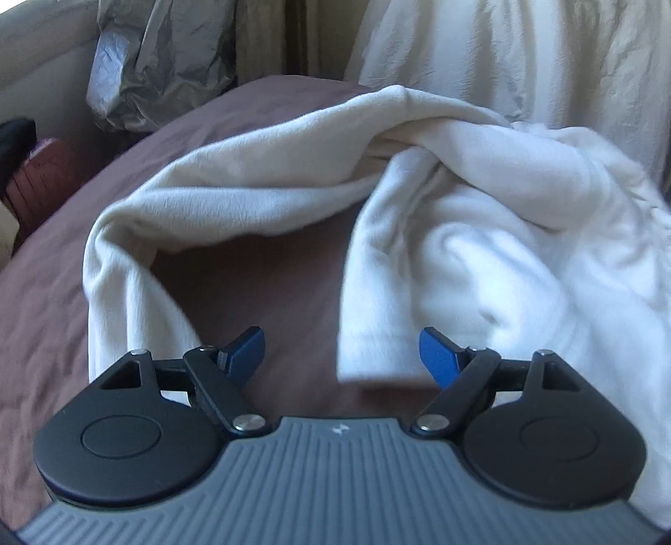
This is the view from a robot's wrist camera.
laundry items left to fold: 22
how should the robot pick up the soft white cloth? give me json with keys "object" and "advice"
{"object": "soft white cloth", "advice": "pinch a raised fold, close gently and lift slowly so it doesn't snag or drag the sheet under it"}
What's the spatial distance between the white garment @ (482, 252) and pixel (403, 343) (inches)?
3.5 inches
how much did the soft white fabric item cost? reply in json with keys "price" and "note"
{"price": null, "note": "can't tell the price from a photo"}
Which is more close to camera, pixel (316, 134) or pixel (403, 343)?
pixel (403, 343)
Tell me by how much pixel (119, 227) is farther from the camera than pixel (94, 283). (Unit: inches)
1.1 inches
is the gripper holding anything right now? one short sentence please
no, the gripper is open with nothing between its fingers.
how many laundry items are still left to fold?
22 items left
